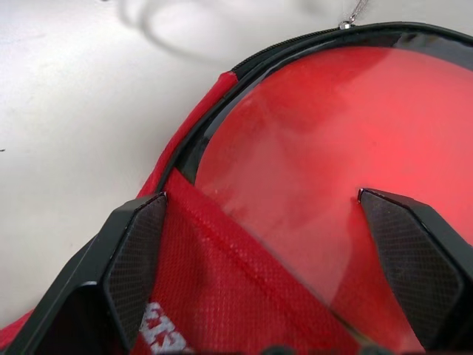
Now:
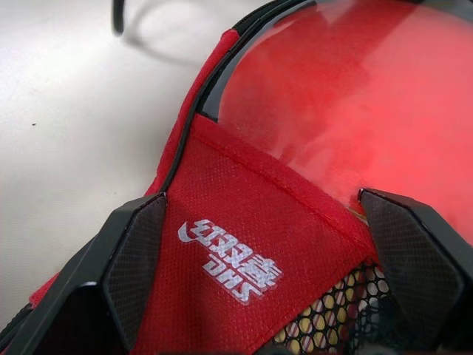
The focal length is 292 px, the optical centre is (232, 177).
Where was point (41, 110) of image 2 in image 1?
[16, 133]
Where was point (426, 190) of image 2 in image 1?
hidden
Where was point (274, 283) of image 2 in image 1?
out of view
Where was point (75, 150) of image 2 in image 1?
[44, 183]
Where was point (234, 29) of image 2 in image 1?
[233, 71]
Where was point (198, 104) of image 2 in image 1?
[179, 153]
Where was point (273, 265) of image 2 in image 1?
out of view
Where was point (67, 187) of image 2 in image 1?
[26, 227]
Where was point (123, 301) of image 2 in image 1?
on the gripper
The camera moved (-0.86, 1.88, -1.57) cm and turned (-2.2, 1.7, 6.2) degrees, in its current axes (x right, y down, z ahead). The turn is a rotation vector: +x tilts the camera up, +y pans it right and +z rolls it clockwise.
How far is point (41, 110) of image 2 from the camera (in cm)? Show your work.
In image 1: (16, 133)
Lens distortion: small
Corrected for the turn = (16, 133) rotated by (2.2, -1.7, -6.2) degrees = (-3, 145)
Parallax in x = -3 − 41 = -44 px
Pixels from centre = -3 − 232 = -235 px
Depth = (focal length × move right − pixels from centre × move ahead) / parallax = (292 × (-0.86) − (-235) × (-1.57)) / (-44) = (-251.12 − 368.95) / (-44) = -620.07 / (-44) = 14.1 cm
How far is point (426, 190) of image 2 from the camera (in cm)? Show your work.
In image 1: hidden, so can't triangulate
Depth by eye ≈ 10.4 cm
